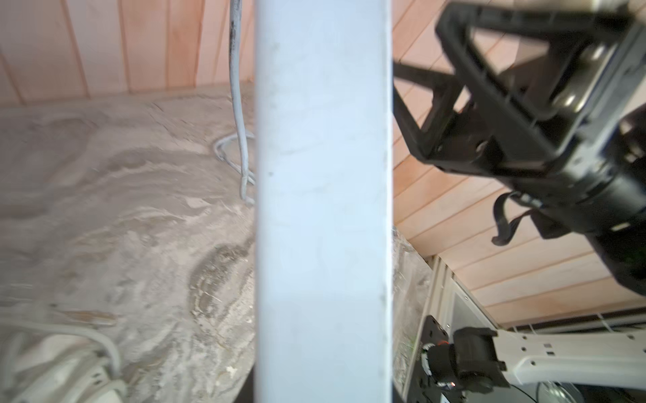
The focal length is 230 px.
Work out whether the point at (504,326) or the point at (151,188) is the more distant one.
point at (504,326)
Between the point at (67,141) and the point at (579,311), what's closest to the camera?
point at (67,141)
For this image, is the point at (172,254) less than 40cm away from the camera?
Yes
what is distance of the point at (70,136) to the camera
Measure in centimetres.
33
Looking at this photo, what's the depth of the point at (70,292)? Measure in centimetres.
25
